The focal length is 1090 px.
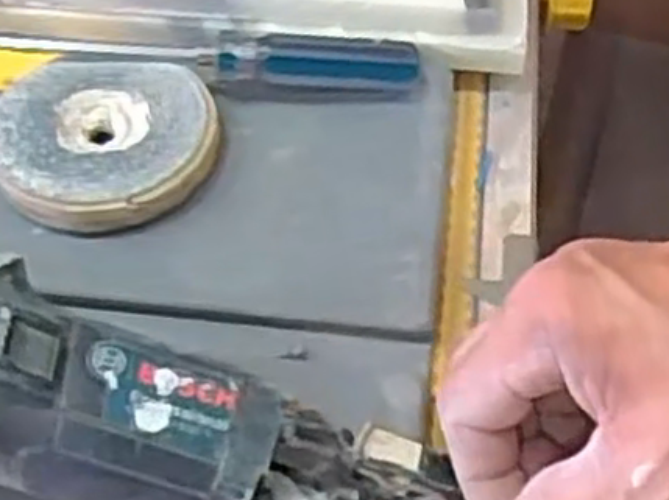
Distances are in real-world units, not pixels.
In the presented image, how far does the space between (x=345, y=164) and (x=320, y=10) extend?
0.272ft

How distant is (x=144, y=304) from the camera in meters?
0.452

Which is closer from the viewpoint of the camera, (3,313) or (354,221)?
(3,313)

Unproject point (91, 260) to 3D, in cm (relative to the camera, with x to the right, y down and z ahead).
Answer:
(-10.3, 0.5, 46.0)

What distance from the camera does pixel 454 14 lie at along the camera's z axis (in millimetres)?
522

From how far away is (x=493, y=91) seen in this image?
0.541m

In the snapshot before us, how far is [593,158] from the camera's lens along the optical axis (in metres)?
1.034

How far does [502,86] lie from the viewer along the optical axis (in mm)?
541

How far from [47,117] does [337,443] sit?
220 millimetres

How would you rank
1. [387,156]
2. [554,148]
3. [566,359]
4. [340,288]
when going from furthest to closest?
1. [554,148]
2. [387,156]
3. [340,288]
4. [566,359]

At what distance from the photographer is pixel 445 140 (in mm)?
514

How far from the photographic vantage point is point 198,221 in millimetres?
471

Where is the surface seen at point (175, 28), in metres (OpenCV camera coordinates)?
(-0.079, -0.110, 0.538)

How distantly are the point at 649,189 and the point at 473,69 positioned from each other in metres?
0.565

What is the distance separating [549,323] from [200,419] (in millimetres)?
112

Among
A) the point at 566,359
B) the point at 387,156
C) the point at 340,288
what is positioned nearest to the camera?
the point at 566,359

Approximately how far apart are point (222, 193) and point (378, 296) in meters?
0.087

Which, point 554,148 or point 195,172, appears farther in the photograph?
point 554,148

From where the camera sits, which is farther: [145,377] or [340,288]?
[340,288]

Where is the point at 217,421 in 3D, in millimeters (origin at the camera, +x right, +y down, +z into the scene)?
(-37, 54, 341)

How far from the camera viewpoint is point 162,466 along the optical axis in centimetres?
33.4

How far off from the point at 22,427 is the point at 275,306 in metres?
0.140

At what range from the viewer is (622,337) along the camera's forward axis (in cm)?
30.8
